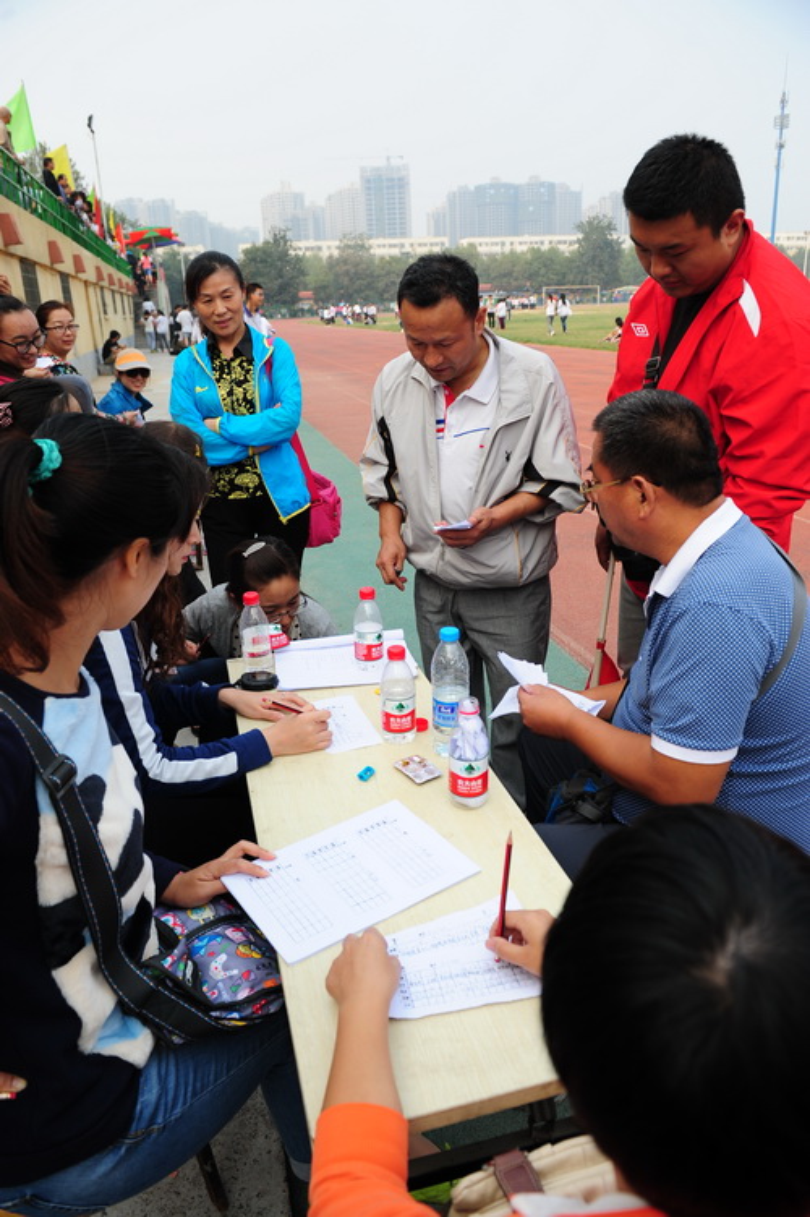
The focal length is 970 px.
Measured along its longest side, the plastic water bottle near 447,686 is about 0.2 m.
Between the plastic water bottle near 447,686 and the man in grey jacket near 472,478, the one more in the foreground is the plastic water bottle.
The man in grey jacket near 472,478 is roughly 0.4 m across.
